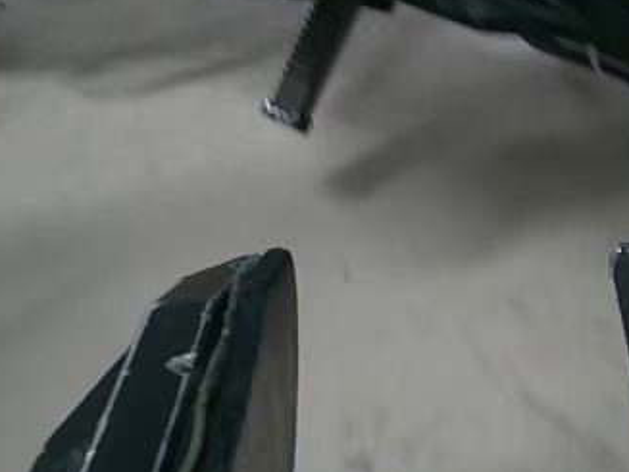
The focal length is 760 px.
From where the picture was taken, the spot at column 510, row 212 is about 218 mm away.
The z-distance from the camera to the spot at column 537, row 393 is 190 mm.
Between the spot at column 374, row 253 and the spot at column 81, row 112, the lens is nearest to the spot at column 374, row 253.
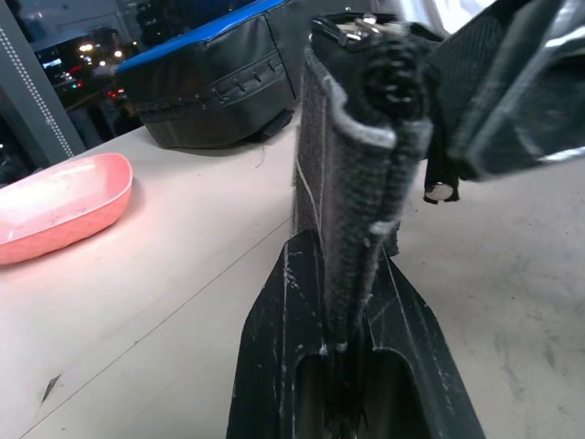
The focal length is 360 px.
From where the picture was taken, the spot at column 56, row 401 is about 177 mm away.
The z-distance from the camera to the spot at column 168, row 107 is 410 mm.
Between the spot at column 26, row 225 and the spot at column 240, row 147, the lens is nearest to the spot at column 26, row 225.
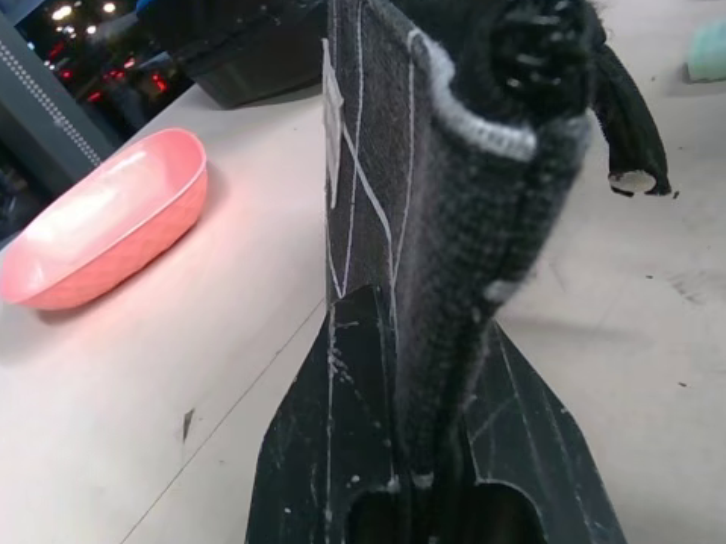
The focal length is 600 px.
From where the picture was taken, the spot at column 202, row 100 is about 580 mm away.
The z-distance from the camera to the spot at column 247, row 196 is 367 mm.
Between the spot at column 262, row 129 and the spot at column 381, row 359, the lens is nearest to the spot at column 381, row 359.
